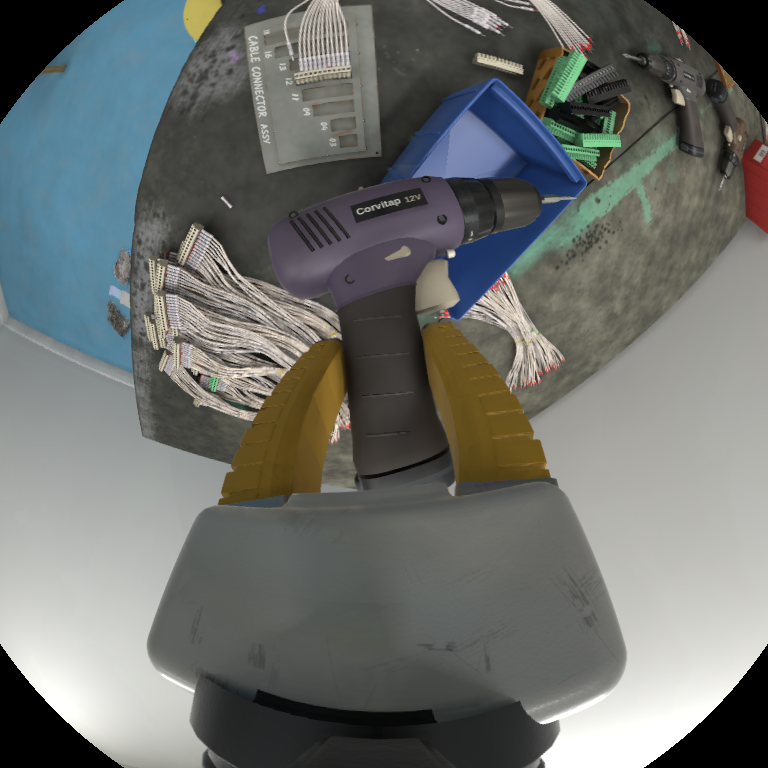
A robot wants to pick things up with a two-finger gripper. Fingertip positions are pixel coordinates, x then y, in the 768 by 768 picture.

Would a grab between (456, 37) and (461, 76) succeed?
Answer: No

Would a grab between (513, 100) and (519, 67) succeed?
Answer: No

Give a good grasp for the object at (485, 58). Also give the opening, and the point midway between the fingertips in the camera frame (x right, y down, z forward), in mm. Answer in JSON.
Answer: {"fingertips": [[491, 77], [498, 51]], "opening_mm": 46, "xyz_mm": [134, -384, 153]}

